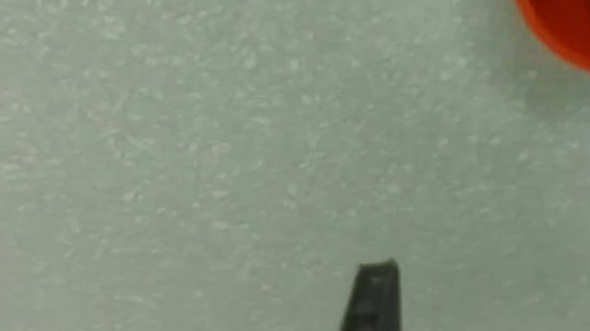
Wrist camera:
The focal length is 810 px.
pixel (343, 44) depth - 13.5 in
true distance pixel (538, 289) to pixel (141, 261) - 8.4 in
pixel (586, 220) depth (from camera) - 15.7 in
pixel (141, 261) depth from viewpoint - 17.4 in
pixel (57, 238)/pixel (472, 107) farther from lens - Pixel (57, 238)
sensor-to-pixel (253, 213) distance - 16.3 in
